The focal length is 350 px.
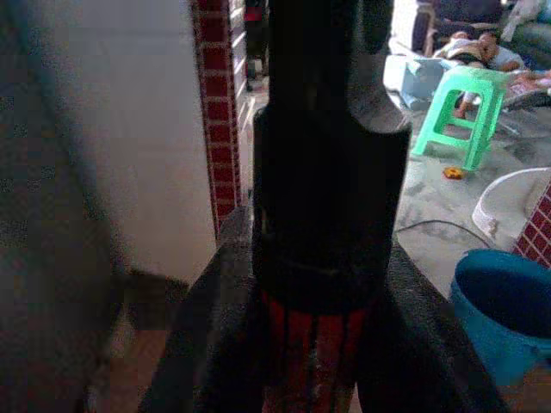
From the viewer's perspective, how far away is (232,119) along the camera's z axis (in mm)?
699

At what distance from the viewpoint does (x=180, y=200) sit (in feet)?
2.75

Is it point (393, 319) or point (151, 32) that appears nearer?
point (393, 319)

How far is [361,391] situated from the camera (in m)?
0.06

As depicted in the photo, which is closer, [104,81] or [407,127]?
[407,127]

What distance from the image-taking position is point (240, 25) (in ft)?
2.26

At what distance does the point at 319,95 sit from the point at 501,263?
3.336ft

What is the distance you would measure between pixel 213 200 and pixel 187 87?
0.26 m

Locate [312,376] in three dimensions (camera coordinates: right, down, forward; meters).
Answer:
(0.006, 0.032, 0.066)

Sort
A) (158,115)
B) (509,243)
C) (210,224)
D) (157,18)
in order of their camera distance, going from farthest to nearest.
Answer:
(509,243), (210,224), (158,115), (157,18)

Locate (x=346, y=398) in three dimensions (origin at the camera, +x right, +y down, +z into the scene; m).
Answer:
(0.013, 0.036, 0.066)

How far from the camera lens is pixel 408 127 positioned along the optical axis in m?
0.06

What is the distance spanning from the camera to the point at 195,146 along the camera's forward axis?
29.46 inches

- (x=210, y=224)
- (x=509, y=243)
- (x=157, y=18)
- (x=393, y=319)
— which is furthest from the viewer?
(x=509, y=243)

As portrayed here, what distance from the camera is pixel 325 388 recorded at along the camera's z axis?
6.7 cm

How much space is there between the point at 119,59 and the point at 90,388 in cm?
72.0

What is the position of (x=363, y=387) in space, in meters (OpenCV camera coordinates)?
(0.015, 0.032, 0.061)

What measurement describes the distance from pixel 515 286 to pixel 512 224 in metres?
0.42

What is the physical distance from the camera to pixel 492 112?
1.55 metres

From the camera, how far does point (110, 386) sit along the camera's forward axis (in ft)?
2.75

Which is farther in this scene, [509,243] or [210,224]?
[509,243]

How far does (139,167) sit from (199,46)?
0.31 metres

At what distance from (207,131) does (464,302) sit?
660 mm
